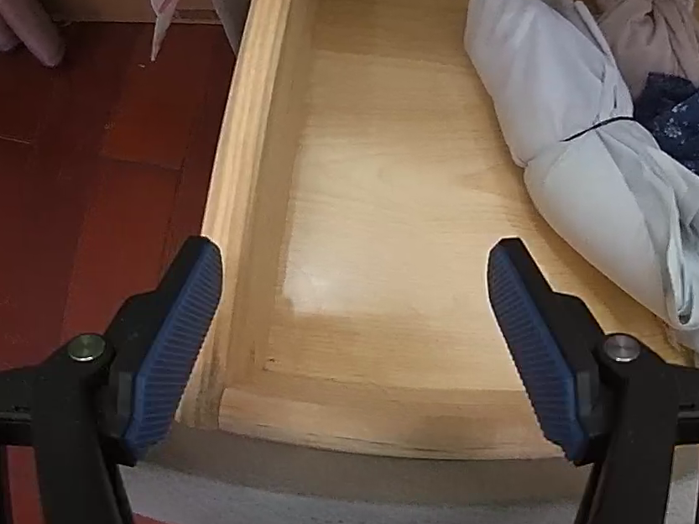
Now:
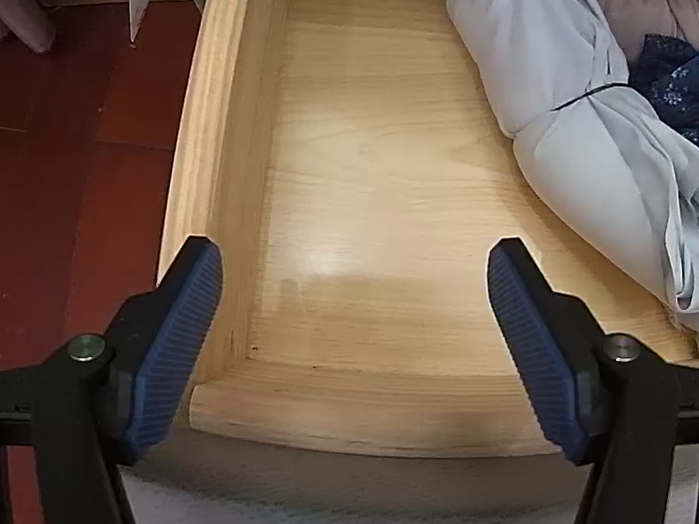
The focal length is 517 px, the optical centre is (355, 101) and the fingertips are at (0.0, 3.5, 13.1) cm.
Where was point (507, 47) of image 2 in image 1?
[521, 81]
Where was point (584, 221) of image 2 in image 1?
[589, 244]
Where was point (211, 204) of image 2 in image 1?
[247, 217]
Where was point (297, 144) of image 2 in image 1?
[319, 166]
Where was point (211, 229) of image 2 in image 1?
[244, 242]
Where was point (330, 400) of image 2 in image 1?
[339, 405]
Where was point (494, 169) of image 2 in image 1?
[505, 196]
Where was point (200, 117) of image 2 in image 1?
[239, 134]
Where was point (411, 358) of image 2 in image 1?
[421, 369]
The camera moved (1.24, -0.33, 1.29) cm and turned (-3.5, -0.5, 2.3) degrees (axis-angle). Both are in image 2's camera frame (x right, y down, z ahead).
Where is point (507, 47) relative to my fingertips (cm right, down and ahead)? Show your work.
Match in image 1: (521, 81)
Lens distortion: too large to triangulate
Estimated depth ≈ 20.7 cm
Right of the camera ≈ 6.3 cm
Down from the camera ≈ -2.3 cm
Offset = (right, down, depth) - fingertips = (6.3, -2.3, 20.7) - (0.0, 3.5, 13.1) = (6.3, -5.8, 7.6) cm
If I closed now, would that point be between the fingertips? no
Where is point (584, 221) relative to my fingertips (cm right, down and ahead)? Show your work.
Match in image 1: (589, 244)
Lens distortion: too large to triangulate
Estimated depth ≈ 18.7 cm
Right of the camera ≈ 9.1 cm
Down from the camera ≈ 4.7 cm
Offset = (right, down, depth) - fingertips = (9.1, 4.7, 18.7) - (0.0, 3.5, 13.1) = (9.1, 1.2, 5.6) cm
If I closed now, would that point be between the fingertips? no
